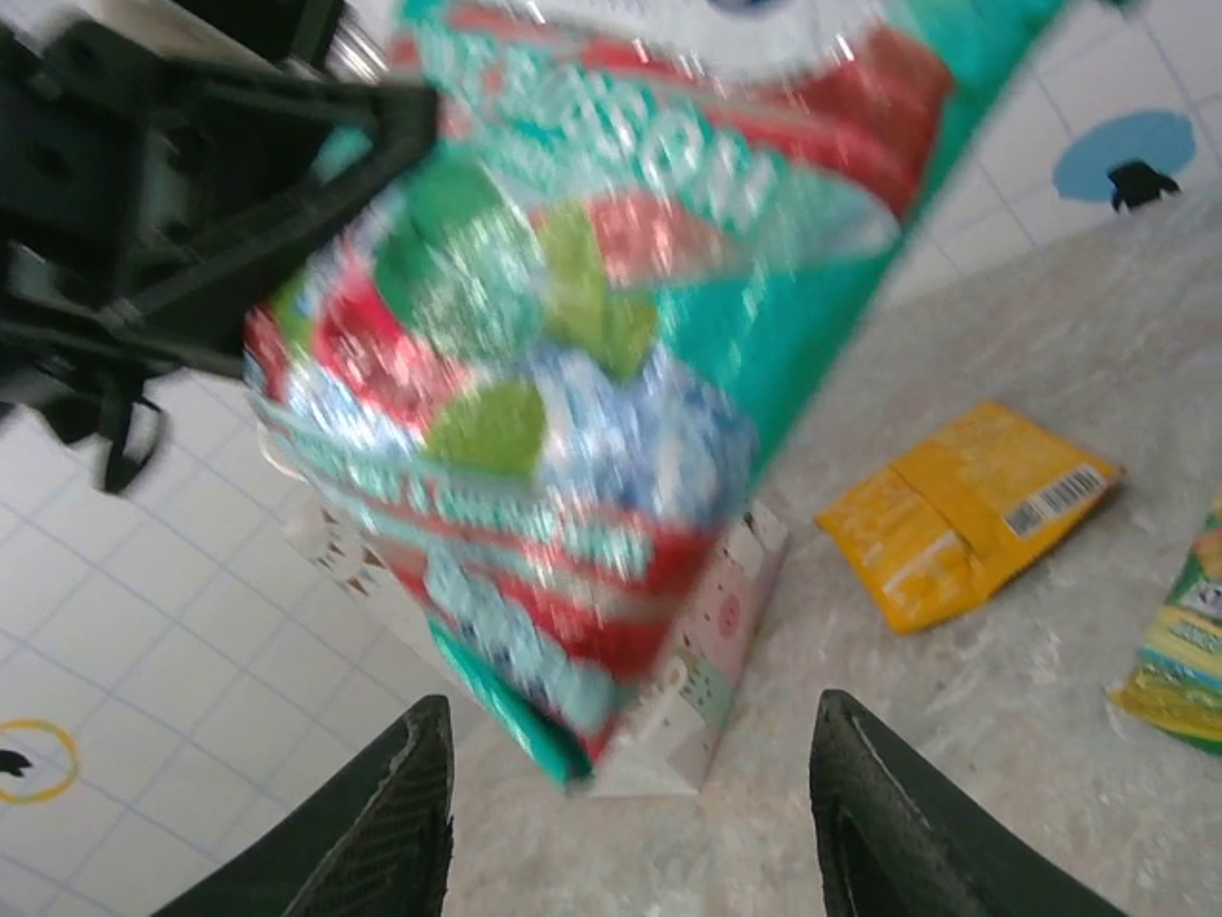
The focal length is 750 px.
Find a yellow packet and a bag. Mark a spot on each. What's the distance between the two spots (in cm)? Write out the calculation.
Yellow packet: at (936, 530), depth ≈ 39.1 cm
Bag: at (545, 367), depth ≈ 11.7 cm
Difference across the image ≈ 18.6 cm
Depth difference = 39.1 - 11.7 = 27.4 cm
Distance = √(difference across the image² + depth difference²) = √(18.6² + 27.4²) = 33.1 cm
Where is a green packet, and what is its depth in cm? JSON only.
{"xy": [1173, 688], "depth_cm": 24.7}
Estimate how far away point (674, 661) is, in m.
0.429
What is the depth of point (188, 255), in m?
0.156
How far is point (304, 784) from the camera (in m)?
0.751
